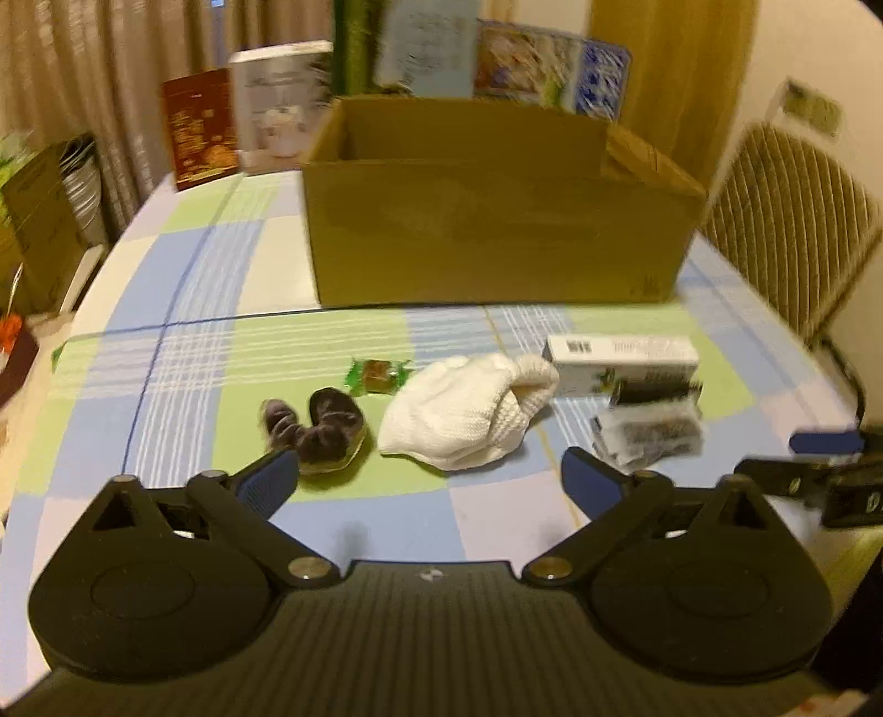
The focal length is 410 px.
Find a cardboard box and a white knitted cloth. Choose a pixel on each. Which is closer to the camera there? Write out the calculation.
Cardboard box: at (434, 200), depth ≈ 27.4 cm
White knitted cloth: at (464, 412), depth ≈ 21.7 cm
Depths: 21.7 < 27.4
Closer: white knitted cloth
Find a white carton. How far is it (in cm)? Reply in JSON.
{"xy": [590, 364], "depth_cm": 26.5}
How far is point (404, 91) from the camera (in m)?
0.49
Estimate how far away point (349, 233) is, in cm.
28.9
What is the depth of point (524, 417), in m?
0.22
